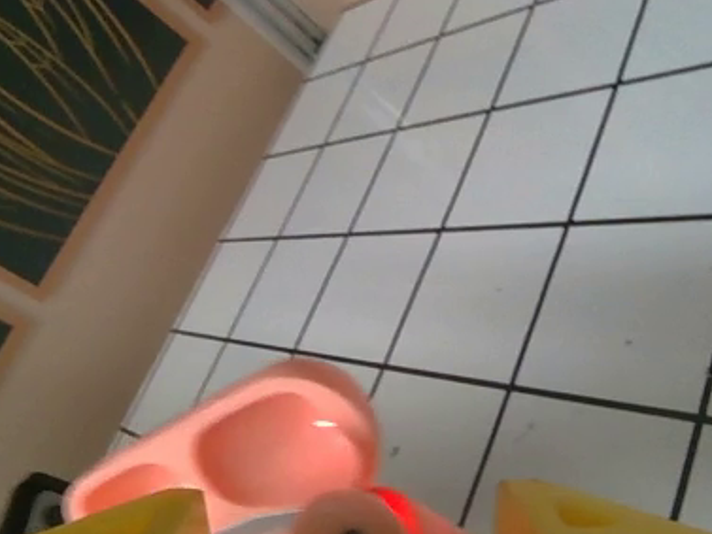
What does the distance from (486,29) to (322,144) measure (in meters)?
0.184

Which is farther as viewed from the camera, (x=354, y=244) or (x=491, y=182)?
(x=354, y=244)

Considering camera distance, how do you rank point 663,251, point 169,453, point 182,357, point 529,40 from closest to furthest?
point 169,453 → point 663,251 → point 529,40 → point 182,357

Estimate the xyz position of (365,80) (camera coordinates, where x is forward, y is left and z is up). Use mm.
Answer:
(697, -9, 176)

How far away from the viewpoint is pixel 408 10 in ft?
2.326

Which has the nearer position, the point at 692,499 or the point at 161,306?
the point at 692,499

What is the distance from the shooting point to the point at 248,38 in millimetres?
848

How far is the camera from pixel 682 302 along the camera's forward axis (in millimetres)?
347

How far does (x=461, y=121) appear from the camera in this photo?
1.802ft

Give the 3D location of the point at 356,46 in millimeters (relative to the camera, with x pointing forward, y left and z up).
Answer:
(752, 0, 224)

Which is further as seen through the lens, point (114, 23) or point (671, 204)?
point (114, 23)

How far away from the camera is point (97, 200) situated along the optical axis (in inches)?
29.09

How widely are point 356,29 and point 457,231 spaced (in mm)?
372

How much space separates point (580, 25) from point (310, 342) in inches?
11.38

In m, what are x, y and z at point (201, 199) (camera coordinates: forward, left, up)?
(0.805, 0.169, 0.074)

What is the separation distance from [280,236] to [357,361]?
198mm

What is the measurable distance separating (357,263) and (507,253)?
0.137 m

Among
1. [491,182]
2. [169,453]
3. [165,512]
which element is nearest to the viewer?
[165,512]

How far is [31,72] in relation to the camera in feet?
2.298

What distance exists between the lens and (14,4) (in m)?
0.690

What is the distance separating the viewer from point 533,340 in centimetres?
39.6

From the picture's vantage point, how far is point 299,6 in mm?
852

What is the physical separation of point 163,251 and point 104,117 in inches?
5.86
